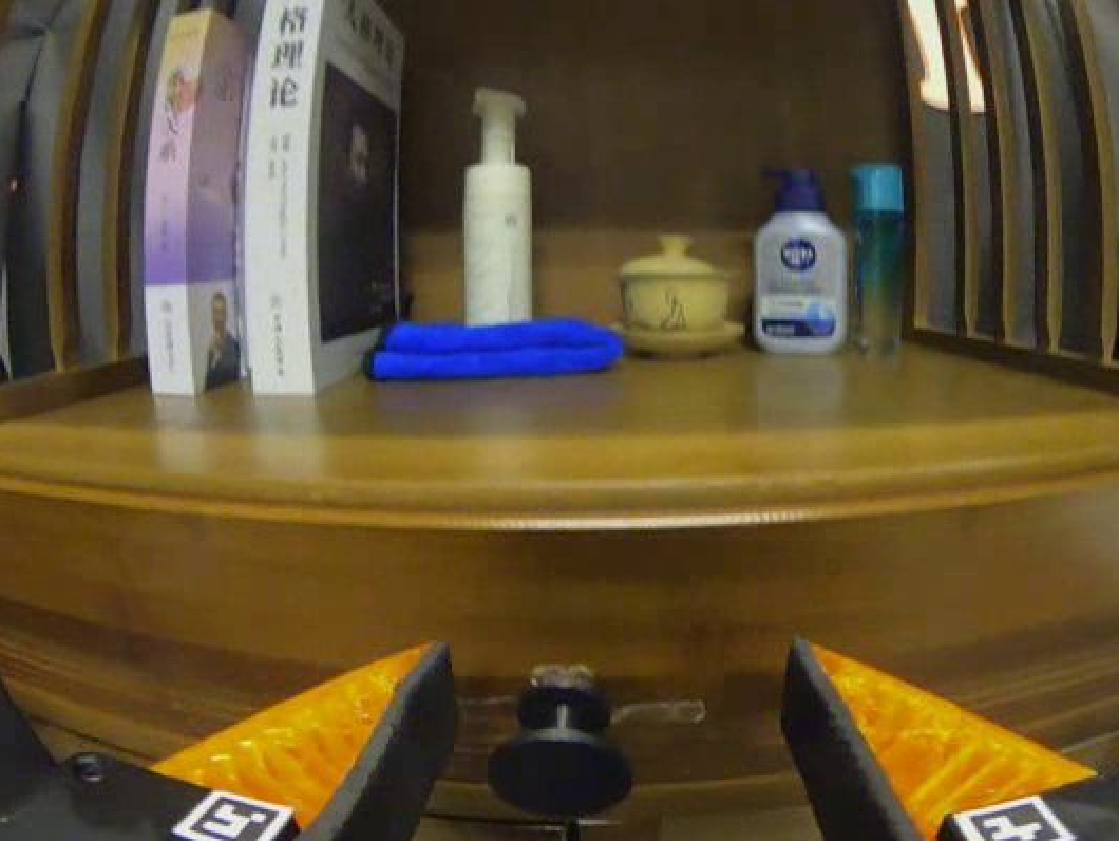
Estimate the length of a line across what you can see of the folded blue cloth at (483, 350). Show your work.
Actual span ≈ 13.3 cm
Edges: (372, 352), (621, 348)
Span in pixels = √((621 - 372)² + (352 - 348)²) = 249 px
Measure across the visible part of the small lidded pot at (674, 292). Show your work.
Actual span ≈ 6.6 cm
Edges: (622, 299), (731, 294)
Span in pixels = √((731 - 622)² + (299 - 294)²) = 109 px
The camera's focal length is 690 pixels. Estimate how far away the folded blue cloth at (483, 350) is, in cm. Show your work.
Distance = focal length · actual span / span in pixels = 690 · 13.3 / 249 = 36.9 cm
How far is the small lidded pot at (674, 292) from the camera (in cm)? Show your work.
Distance = focal length · actual span / span in pixels = 690 · 6.6 / 109 = 41.8 cm
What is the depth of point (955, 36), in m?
0.40
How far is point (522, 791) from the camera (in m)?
0.14
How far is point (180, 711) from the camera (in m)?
0.18
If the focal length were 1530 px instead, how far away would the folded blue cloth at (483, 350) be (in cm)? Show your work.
Distance = focal length · actual span / span in pixels = 1530 · 13.3 / 249 = 81.7 cm
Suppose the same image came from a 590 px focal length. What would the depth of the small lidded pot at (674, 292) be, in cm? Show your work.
Distance = focal length · actual span / span in pixels = 590 · 6.6 / 109 = 35.7 cm
